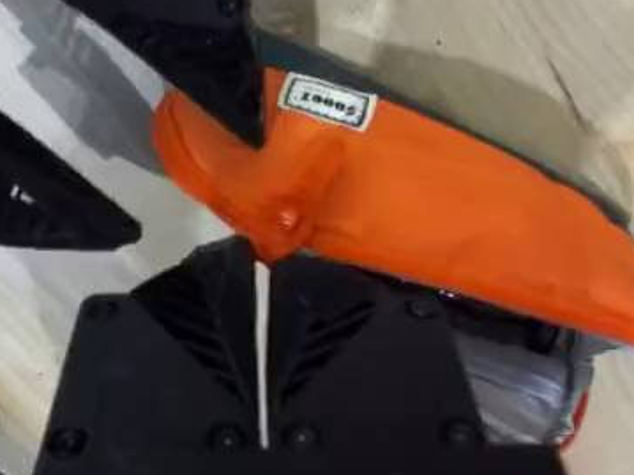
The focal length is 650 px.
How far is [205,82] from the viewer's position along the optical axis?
0.203 metres

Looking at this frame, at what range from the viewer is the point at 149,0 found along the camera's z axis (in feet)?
0.591

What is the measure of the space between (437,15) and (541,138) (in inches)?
2.91

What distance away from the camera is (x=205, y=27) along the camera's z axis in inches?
7.33

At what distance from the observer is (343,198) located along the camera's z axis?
231mm

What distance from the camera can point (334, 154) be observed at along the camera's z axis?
23.8 cm

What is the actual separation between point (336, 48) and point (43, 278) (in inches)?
8.61

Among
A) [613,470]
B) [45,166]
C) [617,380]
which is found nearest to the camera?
[45,166]

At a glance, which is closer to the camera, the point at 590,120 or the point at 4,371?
the point at 590,120

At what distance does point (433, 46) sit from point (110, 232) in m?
0.159

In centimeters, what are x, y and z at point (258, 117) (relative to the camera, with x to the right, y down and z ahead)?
(-2.1, -4.3, 22.7)

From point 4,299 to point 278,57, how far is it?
23.6 cm

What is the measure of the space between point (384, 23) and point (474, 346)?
0.512 ft

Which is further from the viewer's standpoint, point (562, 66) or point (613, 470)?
point (613, 470)

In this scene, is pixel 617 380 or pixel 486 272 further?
pixel 617 380

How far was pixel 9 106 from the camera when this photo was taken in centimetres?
32.0

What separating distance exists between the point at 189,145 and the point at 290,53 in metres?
0.073

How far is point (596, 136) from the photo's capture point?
0.975 feet

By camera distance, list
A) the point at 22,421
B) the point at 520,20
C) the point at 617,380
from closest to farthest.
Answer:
1. the point at 520,20
2. the point at 617,380
3. the point at 22,421

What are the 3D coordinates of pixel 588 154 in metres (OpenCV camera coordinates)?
(0.121, -0.038, 0.301)

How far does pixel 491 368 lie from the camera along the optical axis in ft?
1.030

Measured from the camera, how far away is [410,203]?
236mm

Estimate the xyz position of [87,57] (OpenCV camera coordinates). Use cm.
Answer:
(-11.2, -8.8, 30.3)
